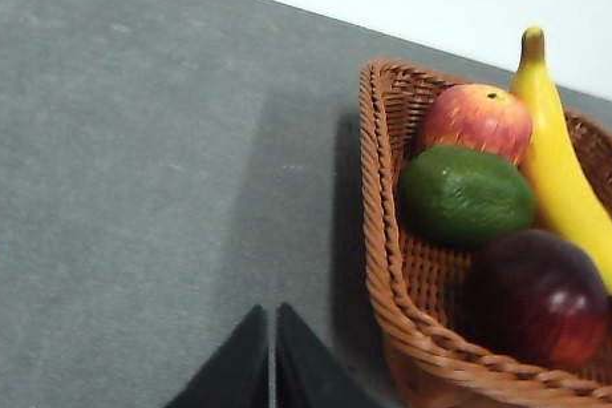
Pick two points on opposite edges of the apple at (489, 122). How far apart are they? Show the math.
Actual span ≈ 6.5 cm
Opposite edges: (426, 112), (531, 129)
Span in pixels = √((531 − 426)² + (129 − 112)²) = 106 px
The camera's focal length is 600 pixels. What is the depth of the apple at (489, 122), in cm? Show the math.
Distance = focal length × actual span ÷ span in pixels = 600 × 6.5 ÷ 106 = 36.8 cm
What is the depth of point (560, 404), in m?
0.21
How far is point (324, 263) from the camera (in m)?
0.33
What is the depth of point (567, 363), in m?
0.26
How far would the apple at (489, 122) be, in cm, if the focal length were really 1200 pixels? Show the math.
Distance = focal length × actual span ÷ span in pixels = 1200 × 6.5 ÷ 106 = 73.6 cm
